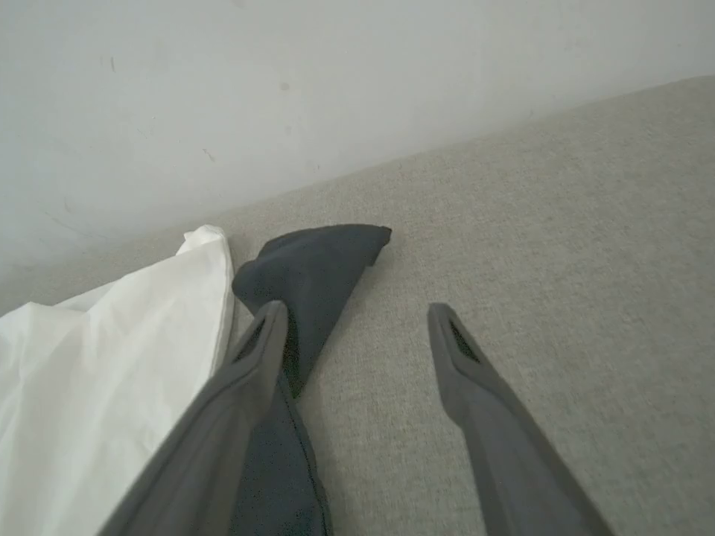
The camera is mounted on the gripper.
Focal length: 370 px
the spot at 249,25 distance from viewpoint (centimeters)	34.7
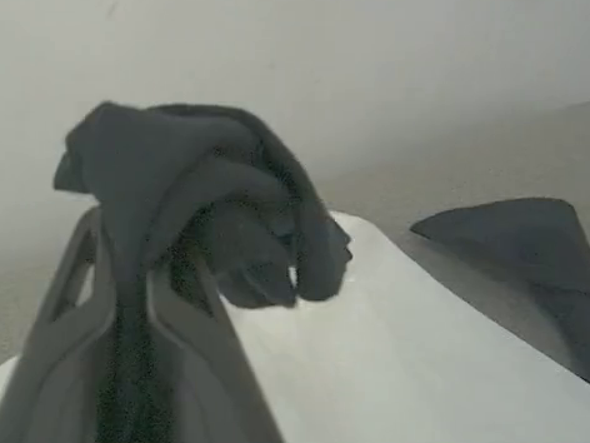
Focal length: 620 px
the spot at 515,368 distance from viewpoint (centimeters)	35.9
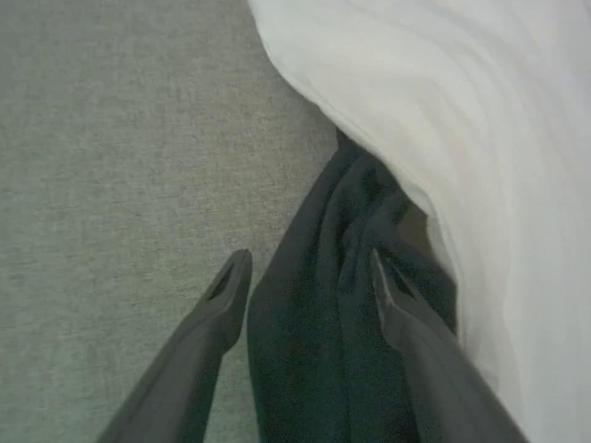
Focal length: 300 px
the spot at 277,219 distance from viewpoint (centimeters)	13.8
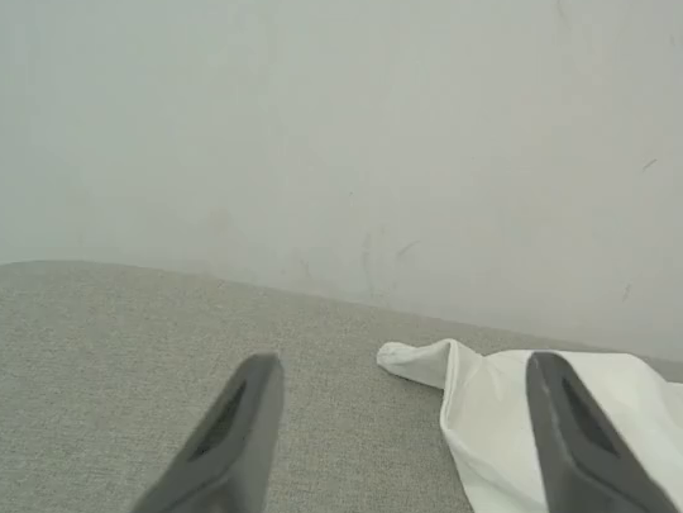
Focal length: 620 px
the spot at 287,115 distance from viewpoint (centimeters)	56.2
